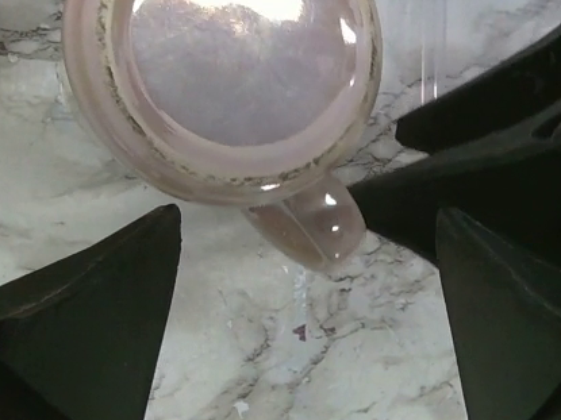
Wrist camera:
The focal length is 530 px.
Input: If the photo were flipped upside down, which of the handle near <316, 227> or the mug near <223, 30> would end up nearer the bottom edge?
A: the mug B: the handle
Output: A: the mug
Input: Reading the picture like a line of English text, which of the handle near <316, 227> or the mug near <223, 30> would you reach last?
A: the handle B: the mug
Output: A: the handle
Input: Which of the mug near <223, 30> or the handle near <316, 227> does not have the other one to its right, from the camera's view?
A: the handle B: the mug
Output: A: the handle
